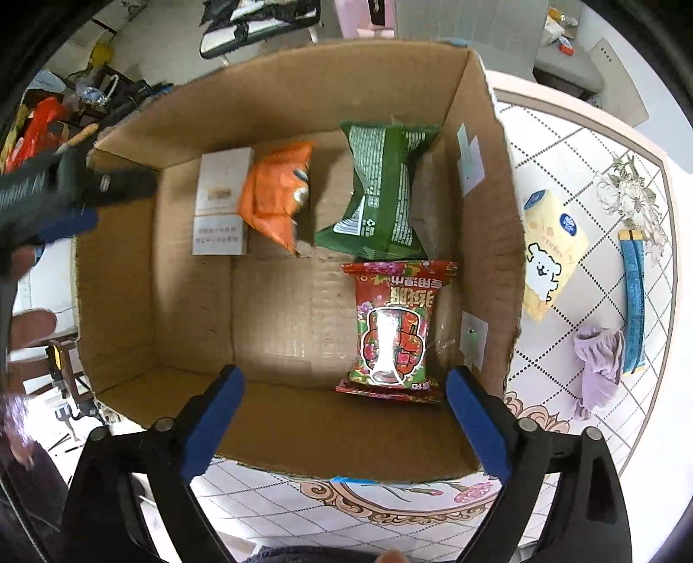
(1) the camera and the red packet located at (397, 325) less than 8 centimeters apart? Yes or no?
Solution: No.
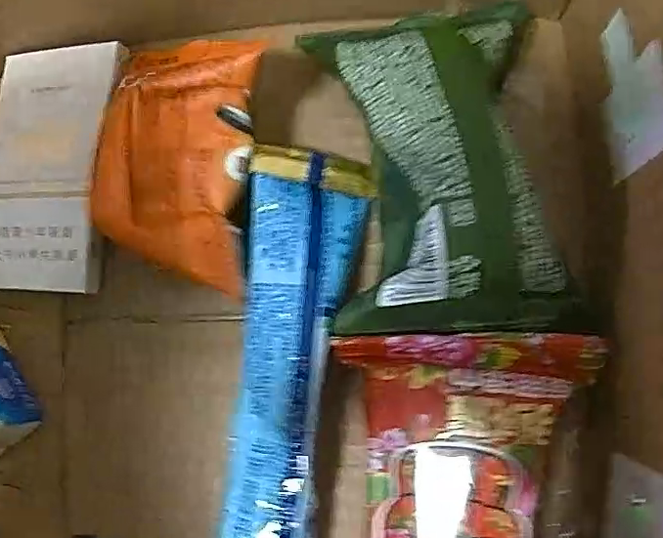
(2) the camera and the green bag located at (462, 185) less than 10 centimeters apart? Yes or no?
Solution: No.
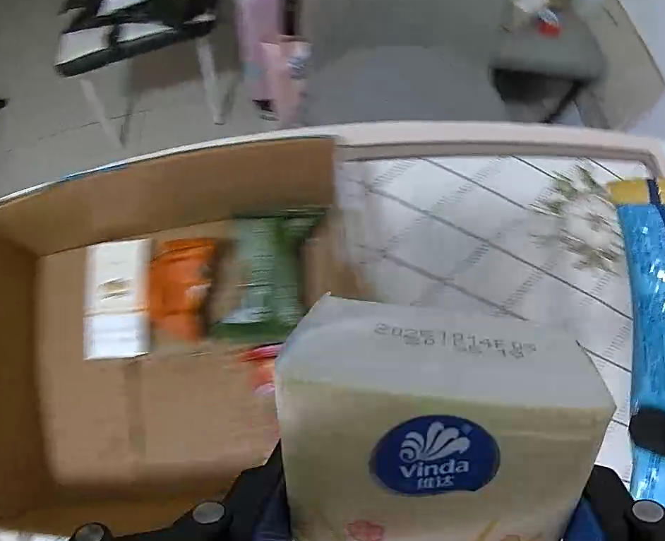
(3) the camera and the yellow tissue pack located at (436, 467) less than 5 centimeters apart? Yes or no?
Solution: No.
